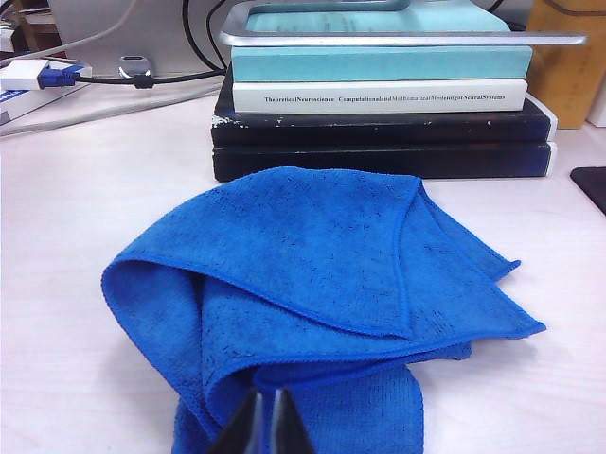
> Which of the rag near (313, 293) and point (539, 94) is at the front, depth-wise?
the rag near (313, 293)
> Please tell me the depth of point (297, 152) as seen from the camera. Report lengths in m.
0.366 metres
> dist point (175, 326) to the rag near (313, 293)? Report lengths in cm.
7.1 centimetres
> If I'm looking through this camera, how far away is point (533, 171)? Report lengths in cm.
38.1 centimetres
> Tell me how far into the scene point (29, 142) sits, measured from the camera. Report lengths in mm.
441 millimetres
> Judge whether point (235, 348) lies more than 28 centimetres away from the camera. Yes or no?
no
